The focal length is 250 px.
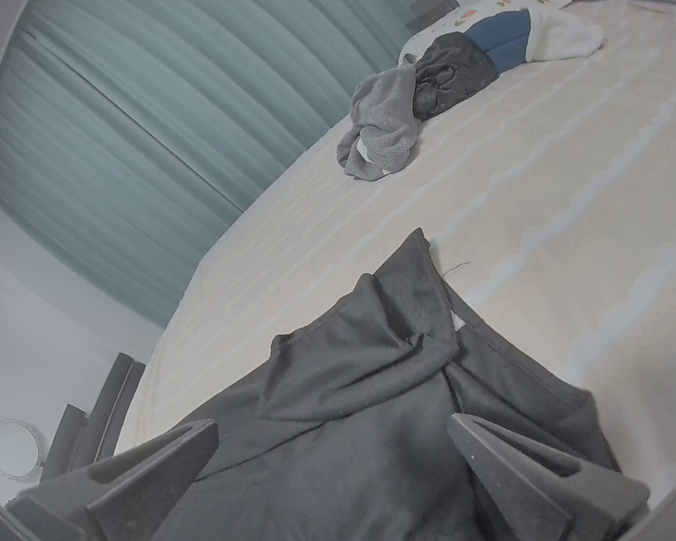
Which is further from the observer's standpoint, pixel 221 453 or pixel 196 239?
pixel 196 239

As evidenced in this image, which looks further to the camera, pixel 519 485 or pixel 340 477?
pixel 340 477

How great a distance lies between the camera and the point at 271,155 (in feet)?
4.839

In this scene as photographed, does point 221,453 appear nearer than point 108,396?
Yes

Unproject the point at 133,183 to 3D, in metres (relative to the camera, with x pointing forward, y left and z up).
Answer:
(1.419, 1.413, 0.641)

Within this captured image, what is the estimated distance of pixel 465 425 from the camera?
0.237 ft

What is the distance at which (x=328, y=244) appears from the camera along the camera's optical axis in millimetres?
361

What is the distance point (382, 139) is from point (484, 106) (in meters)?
0.166

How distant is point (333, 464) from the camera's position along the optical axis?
0.437ft

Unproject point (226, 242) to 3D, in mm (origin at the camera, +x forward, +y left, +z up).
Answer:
(1124, 522, 136)

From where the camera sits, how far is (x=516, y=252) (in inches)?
6.20

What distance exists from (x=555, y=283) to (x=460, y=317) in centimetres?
6.4

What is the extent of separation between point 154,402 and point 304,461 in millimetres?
614

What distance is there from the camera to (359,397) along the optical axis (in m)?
0.154

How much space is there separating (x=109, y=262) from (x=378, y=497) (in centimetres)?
256.6

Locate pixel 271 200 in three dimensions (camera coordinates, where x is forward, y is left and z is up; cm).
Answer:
(94.2, 25.2, 26.9)

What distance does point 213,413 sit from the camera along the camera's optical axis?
26.2 centimetres

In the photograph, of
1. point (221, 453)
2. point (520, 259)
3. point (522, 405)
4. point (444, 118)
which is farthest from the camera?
point (444, 118)

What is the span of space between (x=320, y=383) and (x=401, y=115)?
0.395 metres

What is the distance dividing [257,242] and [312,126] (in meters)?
1.078

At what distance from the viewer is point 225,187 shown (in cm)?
155.0

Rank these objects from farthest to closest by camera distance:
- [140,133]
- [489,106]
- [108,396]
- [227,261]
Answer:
[108,396] → [140,133] → [227,261] → [489,106]

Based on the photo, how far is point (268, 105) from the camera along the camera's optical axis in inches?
51.53
